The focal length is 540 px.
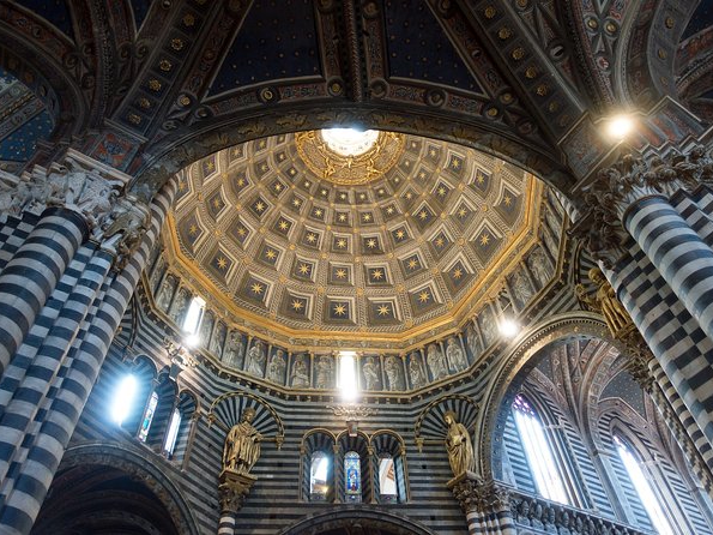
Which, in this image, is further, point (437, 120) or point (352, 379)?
point (352, 379)

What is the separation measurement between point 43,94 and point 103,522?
11.5 m

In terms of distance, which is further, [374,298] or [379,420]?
[374,298]

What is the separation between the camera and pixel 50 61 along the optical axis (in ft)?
36.5

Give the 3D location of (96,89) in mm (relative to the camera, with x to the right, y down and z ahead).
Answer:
(-5590, -3824, 11641)

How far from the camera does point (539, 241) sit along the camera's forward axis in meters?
19.4

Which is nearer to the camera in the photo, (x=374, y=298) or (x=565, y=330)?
(x=565, y=330)

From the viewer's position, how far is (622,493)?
20016mm

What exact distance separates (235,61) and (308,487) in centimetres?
1299

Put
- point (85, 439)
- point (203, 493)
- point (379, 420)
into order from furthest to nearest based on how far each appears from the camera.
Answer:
point (379, 420)
point (203, 493)
point (85, 439)

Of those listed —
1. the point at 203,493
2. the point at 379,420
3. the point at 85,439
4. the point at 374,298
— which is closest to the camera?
the point at 85,439

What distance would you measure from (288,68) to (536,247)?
10946 mm

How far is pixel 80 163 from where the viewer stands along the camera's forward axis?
33.6 feet

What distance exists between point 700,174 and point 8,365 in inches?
446

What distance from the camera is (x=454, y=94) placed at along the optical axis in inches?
544

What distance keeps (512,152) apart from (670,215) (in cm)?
482

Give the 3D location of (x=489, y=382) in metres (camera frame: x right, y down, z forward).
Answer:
(4.68, 4.03, 19.24)

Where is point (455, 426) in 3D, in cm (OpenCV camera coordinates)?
(343, 548, 1882)

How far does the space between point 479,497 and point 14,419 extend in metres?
13.9

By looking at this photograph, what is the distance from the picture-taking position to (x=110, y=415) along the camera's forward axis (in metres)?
14.6

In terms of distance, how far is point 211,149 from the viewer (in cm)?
1286

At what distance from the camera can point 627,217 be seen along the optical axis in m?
9.90

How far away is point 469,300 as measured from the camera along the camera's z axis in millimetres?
22021
